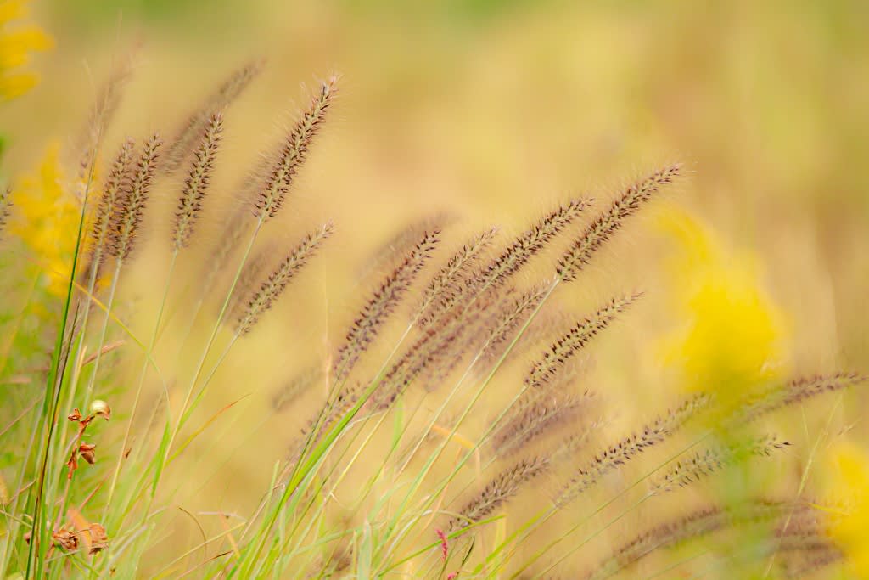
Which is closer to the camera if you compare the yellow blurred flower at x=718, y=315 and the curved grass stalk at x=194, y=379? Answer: It looks like the yellow blurred flower is nearer.
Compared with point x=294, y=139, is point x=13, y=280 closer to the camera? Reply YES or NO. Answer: NO.
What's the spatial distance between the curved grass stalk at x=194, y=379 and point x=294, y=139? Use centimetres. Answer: They're about 19.4 centimeters apart.
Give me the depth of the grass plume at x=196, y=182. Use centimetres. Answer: I'd estimate 82.5 centimeters.
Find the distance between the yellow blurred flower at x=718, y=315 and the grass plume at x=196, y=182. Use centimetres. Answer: About 39.7 centimeters apart.
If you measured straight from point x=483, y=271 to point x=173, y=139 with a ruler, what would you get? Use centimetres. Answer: It's about 27.6 centimeters.
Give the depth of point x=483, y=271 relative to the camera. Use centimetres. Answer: It's about 82.6 centimeters away.
